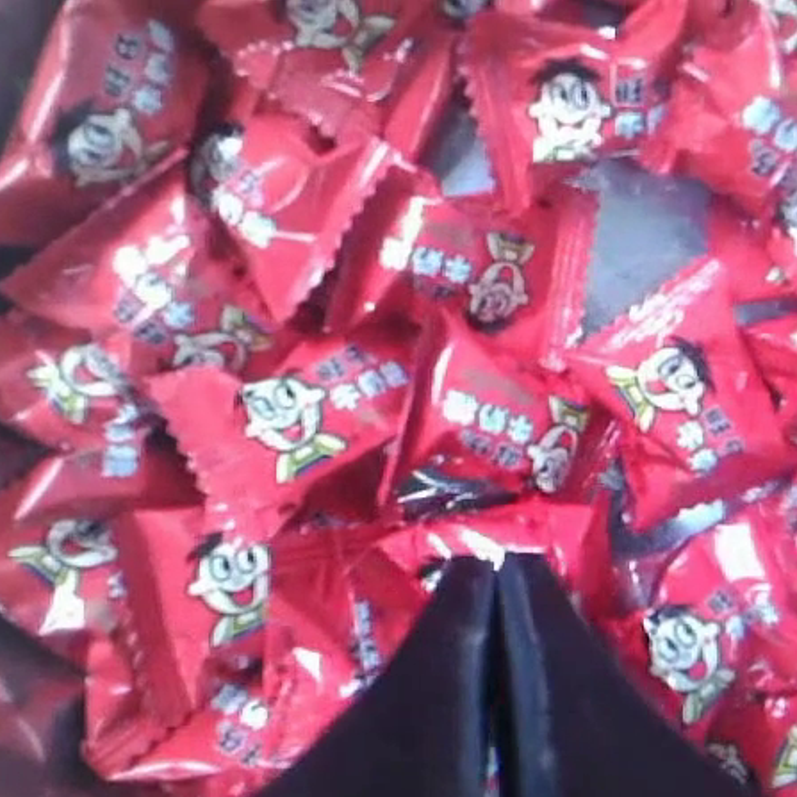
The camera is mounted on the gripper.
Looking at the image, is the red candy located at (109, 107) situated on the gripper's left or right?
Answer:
I'm going with left.
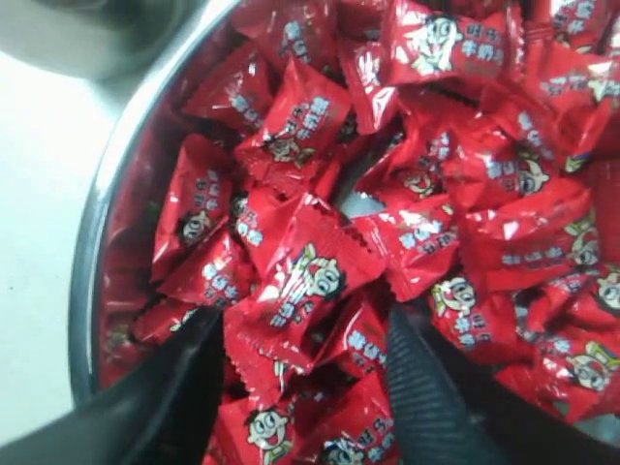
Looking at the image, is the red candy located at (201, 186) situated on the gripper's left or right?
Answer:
I'm going with left.
